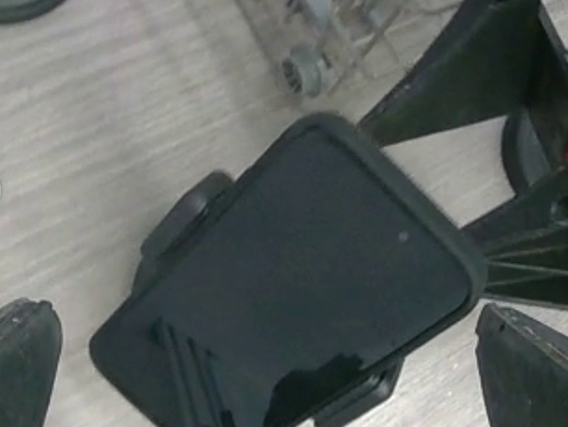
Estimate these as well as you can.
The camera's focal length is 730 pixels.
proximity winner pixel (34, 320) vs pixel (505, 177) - Pixel (34, 320)
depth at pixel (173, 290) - 248 mm
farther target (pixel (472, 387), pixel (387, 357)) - Pixel (472, 387)
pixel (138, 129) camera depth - 448 mm
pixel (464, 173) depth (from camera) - 508 mm
